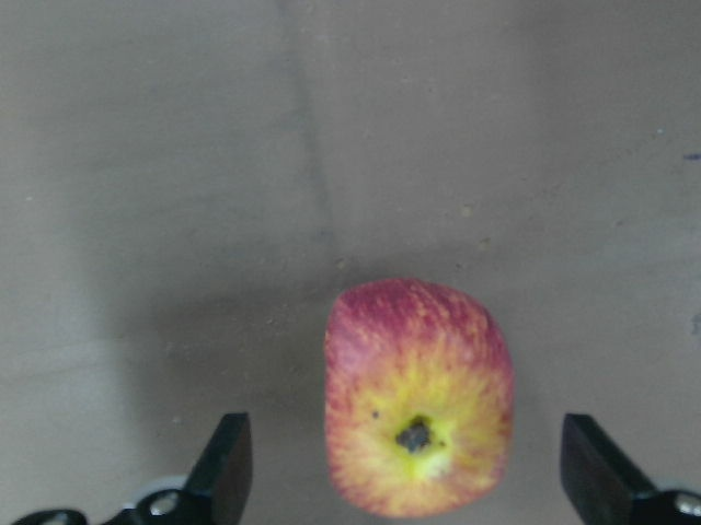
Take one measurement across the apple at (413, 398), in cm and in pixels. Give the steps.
Real size: about 7.0 cm
Edge pixels: (325, 398), (512, 398)
Size in the image = 512 - 325 = 187 px
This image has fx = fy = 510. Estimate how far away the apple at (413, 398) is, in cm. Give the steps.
Depth = focal length * real size / size in the image = 510 * 7.0 / 187 = 19.1 cm
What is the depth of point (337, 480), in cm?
18.9
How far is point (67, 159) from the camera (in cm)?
23.0
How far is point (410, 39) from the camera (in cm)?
22.4
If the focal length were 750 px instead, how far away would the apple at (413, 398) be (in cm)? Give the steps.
Depth = focal length * real size / size in the image = 750 * 7.0 / 187 = 28.1 cm
